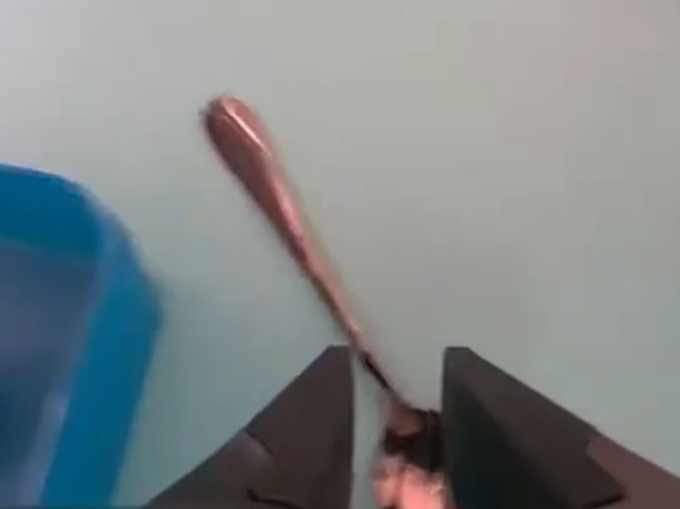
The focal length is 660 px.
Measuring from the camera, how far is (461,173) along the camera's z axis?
8.60 inches

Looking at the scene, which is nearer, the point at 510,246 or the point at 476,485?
the point at 476,485

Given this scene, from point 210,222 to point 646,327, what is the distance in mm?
144

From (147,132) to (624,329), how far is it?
170 mm

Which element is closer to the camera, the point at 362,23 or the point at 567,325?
the point at 567,325

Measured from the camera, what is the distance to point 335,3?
0.234 metres

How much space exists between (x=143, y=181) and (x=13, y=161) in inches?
1.85

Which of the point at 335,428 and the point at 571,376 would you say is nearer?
the point at 335,428

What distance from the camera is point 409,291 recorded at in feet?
0.691

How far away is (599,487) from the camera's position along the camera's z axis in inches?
2.42

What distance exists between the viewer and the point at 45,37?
0.774ft

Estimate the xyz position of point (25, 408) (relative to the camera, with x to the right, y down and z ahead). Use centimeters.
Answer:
(-10.0, 4.9, 20.7)

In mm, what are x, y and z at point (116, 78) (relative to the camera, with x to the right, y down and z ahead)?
(-79, -62, 231)

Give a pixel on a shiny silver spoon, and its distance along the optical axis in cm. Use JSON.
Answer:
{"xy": [295, 234], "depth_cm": 21.5}

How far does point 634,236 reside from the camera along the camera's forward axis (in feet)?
0.693

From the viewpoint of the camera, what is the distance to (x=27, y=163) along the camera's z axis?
0.226 m

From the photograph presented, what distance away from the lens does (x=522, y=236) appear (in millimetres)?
213

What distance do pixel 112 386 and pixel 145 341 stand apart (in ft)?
0.070
